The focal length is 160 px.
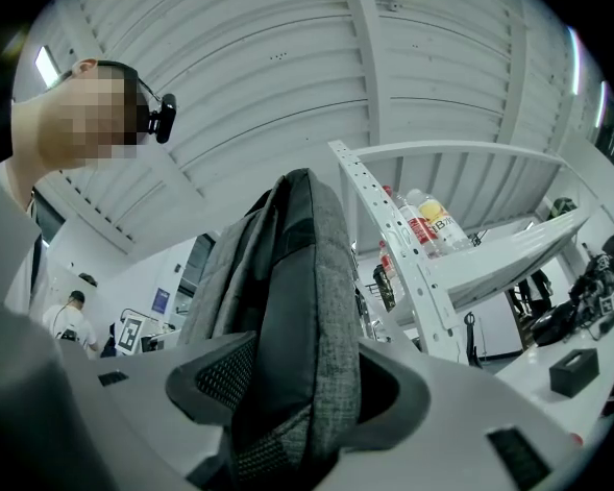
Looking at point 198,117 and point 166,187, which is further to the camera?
point 166,187

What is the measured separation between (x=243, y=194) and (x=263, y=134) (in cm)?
60.6

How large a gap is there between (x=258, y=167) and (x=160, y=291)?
275.7cm

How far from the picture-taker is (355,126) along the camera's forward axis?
1146 millimetres

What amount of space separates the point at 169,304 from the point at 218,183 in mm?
2495

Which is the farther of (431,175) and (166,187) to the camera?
(166,187)

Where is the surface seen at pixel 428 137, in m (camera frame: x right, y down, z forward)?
(1.220, -1.083, 1.187)

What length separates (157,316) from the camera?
193.2 cm

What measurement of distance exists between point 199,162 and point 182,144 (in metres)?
0.225

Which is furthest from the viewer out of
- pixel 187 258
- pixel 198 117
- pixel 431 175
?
pixel 187 258

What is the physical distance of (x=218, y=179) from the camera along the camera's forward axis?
136.3cm

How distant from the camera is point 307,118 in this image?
1077 millimetres

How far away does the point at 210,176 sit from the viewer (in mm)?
1324

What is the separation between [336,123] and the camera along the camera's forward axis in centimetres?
112.1

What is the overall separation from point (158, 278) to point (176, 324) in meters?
1.129

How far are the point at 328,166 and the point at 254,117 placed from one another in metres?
0.773

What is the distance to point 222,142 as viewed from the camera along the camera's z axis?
3.673ft

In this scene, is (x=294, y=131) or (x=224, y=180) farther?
(x=224, y=180)

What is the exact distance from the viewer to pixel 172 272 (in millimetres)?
2427

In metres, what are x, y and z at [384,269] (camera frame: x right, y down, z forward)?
(0.272, 0.083, 0.525)

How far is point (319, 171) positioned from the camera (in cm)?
144.4

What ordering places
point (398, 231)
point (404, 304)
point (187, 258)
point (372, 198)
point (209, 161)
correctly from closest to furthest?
point (398, 231) < point (372, 198) < point (404, 304) < point (209, 161) < point (187, 258)

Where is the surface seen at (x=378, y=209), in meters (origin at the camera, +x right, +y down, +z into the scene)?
(0.129, -0.066, 0.269)
